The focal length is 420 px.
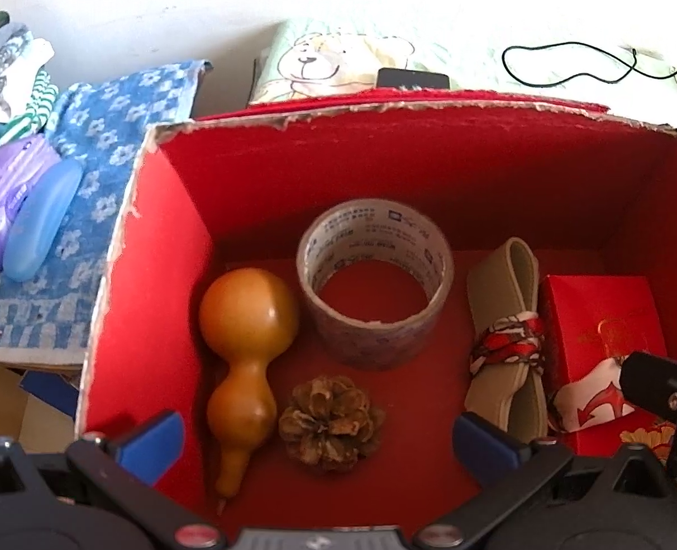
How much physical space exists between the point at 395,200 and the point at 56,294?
0.972 feet

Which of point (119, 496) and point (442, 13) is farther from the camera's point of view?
point (442, 13)

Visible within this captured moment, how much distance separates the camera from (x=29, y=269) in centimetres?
30.6

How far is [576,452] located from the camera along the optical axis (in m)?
0.166

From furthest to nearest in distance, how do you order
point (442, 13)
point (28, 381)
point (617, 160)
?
point (28, 381) > point (442, 13) > point (617, 160)

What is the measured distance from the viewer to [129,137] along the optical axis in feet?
1.325

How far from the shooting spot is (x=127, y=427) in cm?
13.6

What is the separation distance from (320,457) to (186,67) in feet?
1.607

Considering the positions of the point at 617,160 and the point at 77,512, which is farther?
the point at 617,160

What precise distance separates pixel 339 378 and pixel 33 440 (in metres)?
1.257

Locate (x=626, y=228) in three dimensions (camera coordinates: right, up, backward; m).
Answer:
(0.197, 0.037, -0.234)

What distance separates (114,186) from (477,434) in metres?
0.390

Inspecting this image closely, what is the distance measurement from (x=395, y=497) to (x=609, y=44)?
0.652 m

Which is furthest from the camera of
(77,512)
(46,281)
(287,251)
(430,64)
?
(430,64)

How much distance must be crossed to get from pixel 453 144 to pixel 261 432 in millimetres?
176

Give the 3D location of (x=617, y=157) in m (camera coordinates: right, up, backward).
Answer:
(0.160, 0.071, -0.193)

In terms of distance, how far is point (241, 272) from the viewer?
220 millimetres

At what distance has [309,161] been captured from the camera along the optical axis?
8.10 inches

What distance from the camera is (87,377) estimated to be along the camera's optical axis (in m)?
0.118

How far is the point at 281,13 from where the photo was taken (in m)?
0.491

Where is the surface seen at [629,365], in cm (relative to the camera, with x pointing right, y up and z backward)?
(10.1, -2.8, -11.6)

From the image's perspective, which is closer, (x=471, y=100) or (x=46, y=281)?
(x=471, y=100)

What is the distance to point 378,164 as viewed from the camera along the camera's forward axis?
209 millimetres
